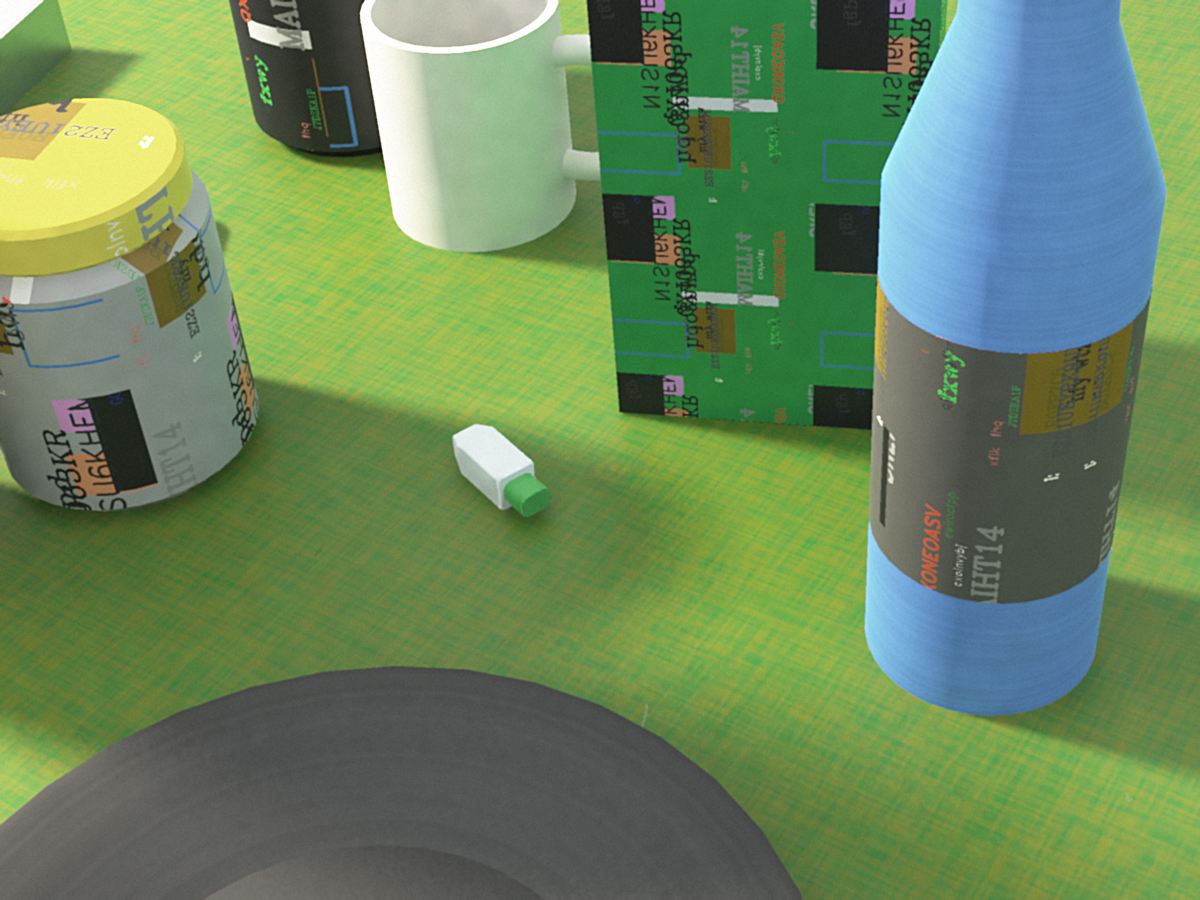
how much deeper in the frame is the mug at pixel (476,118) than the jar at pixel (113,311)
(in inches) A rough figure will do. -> Roughly 4 inches
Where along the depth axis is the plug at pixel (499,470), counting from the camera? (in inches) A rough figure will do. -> Roughly 21 inches
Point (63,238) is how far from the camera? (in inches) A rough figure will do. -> Roughly 19 inches
